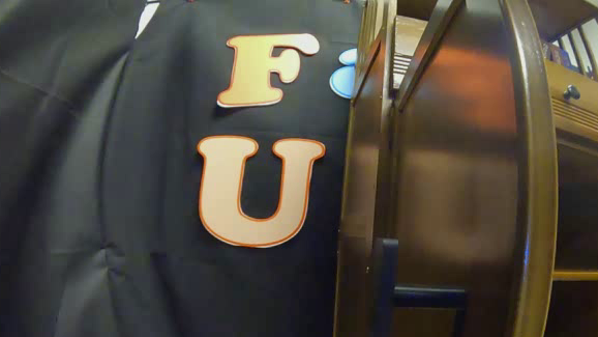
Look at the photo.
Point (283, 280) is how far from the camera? Point (283, 280) is at a depth of 29.7 inches.
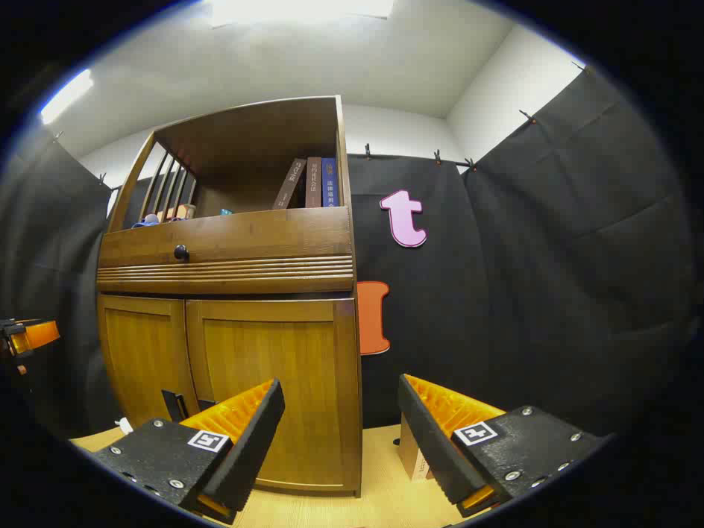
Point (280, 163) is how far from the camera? Point (280, 163) is at a depth of 30.6 inches.
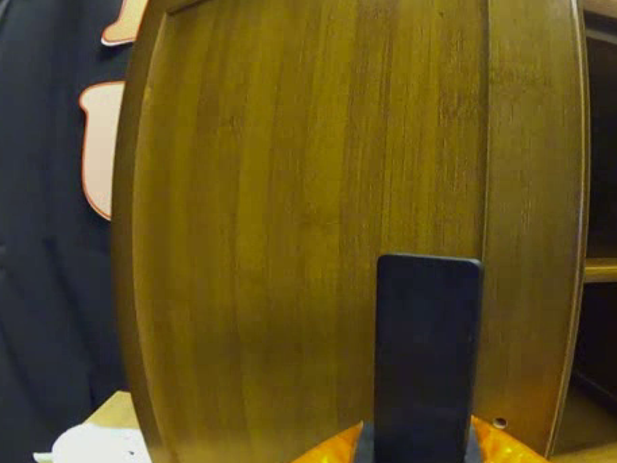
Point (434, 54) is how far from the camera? Point (434, 54) is at a depth of 6.1 inches.
